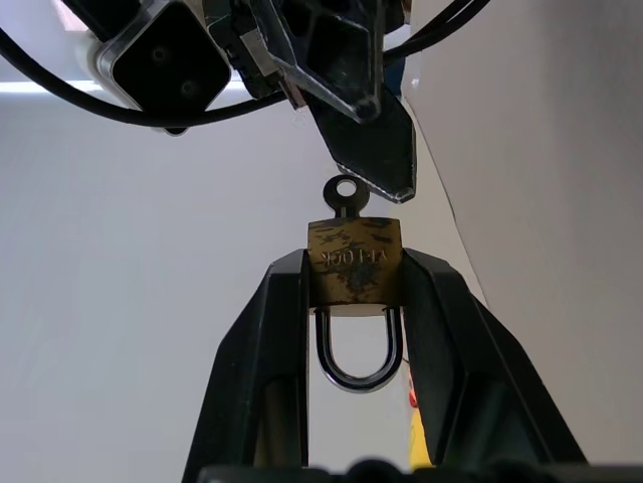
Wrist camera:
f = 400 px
What's the depth of the brass padlock at (x=354, y=264) in this frame, in cm? Return JSON.
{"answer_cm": 9.1}

Please report the distance between the lens and the spot at pixel (x=427, y=297). Give it in cm. Return JSON.
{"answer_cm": 7.8}

Measure the straight-line distance from the spot at pixel (x=443, y=279) to the brass padlock at (x=354, y=264). Give it in cm. Return JSON.
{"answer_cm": 2.0}

Could you estimate how far the spot at pixel (x=443, y=279) is from the camera, in cm? Return JSON.
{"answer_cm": 8.0}

